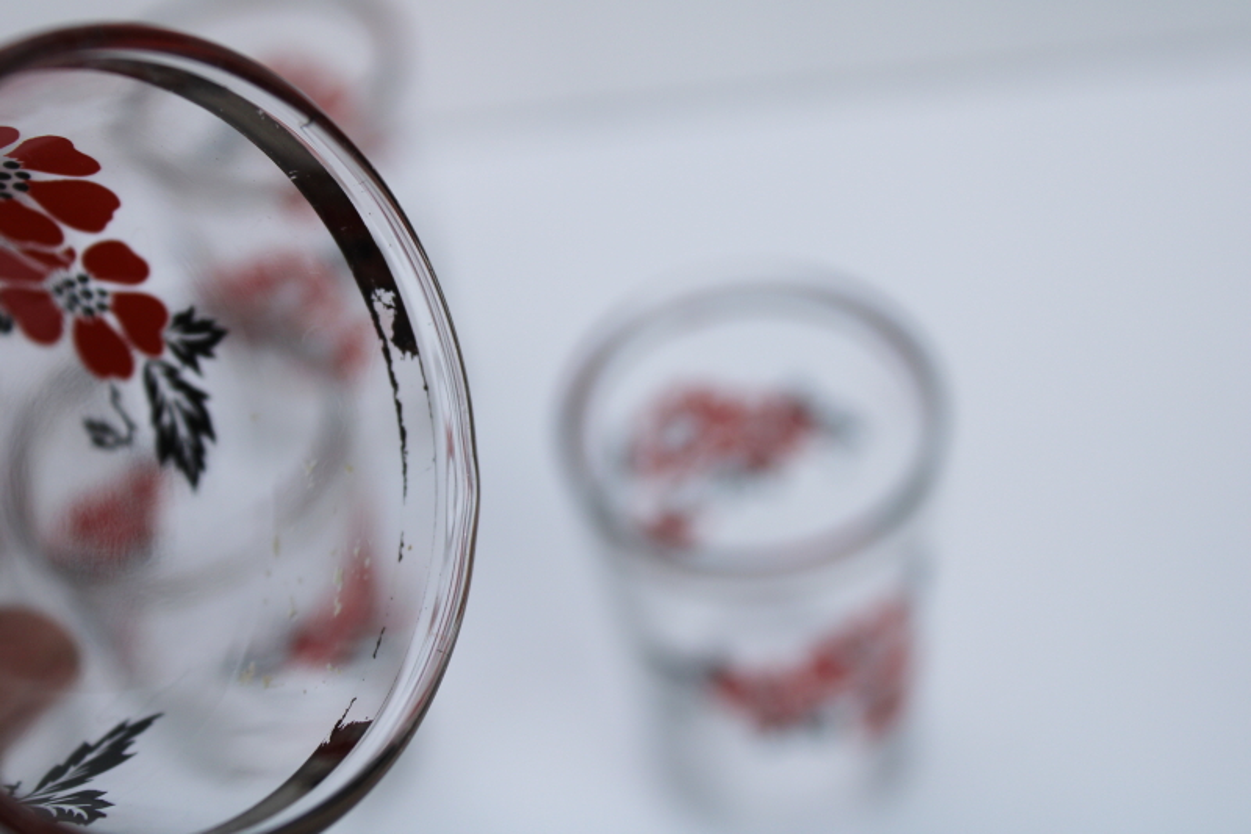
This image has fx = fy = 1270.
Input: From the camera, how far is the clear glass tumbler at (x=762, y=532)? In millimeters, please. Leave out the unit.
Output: 191
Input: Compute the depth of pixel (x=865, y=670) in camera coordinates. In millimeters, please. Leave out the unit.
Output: 186
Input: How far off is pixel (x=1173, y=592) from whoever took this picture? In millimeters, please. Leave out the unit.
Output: 220
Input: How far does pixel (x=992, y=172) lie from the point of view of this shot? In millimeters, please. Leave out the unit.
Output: 275
